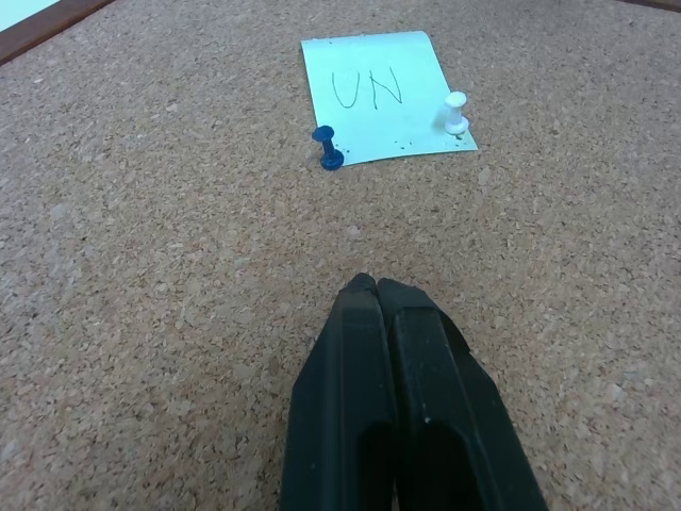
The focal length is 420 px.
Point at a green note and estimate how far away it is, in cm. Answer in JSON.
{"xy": [382, 95], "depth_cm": 15.4}
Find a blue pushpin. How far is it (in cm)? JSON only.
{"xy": [327, 150], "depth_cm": 12.9}
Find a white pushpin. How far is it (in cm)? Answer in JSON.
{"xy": [454, 113], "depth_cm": 13.6}
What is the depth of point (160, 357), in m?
0.099
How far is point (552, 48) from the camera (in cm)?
17.3
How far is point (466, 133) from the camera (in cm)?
14.3
